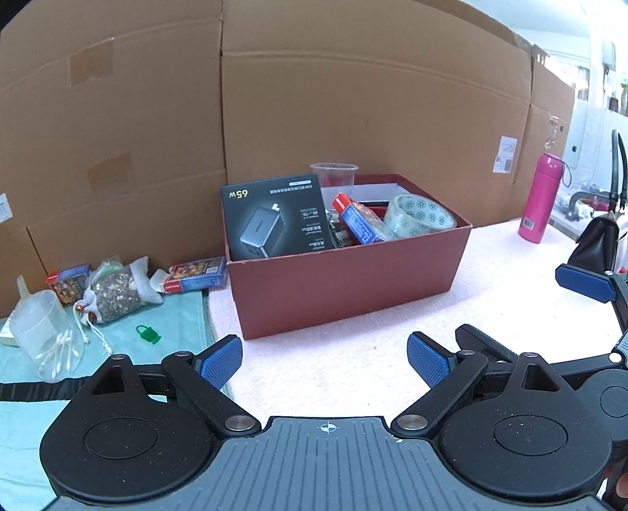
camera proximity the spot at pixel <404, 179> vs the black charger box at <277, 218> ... the black charger box at <277, 218>
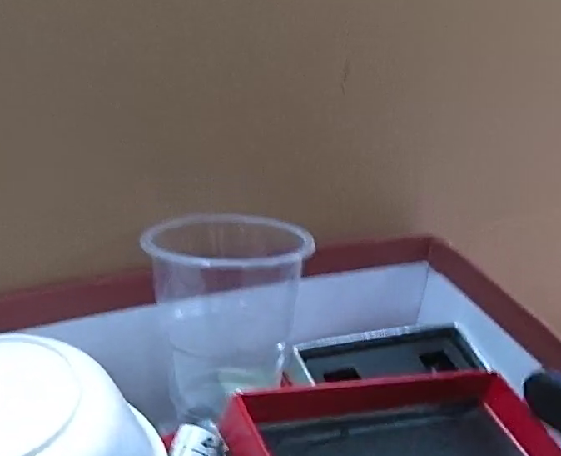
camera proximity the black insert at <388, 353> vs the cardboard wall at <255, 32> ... the cardboard wall
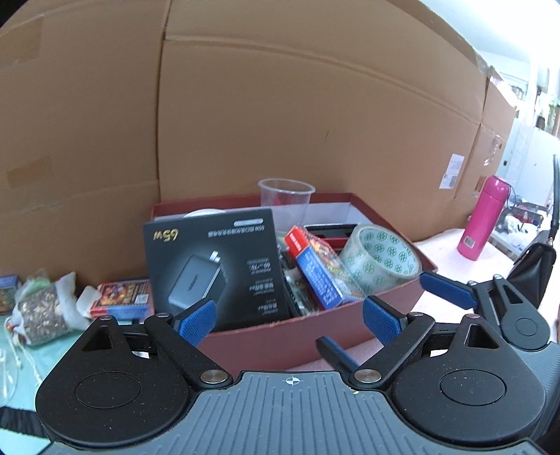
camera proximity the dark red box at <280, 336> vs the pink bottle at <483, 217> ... the dark red box
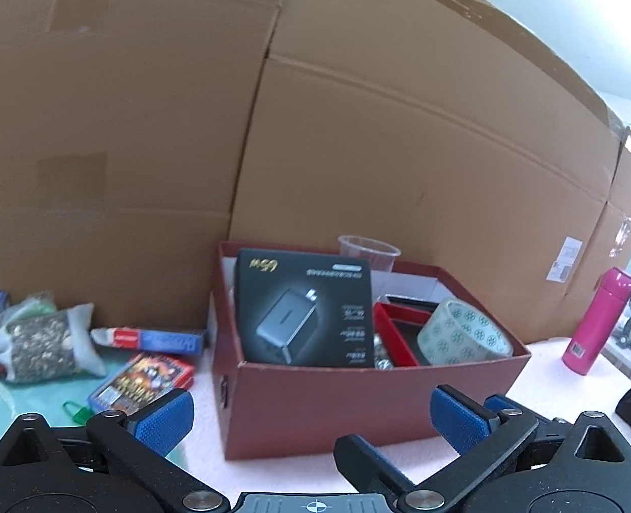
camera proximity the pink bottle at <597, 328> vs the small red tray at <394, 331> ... the small red tray
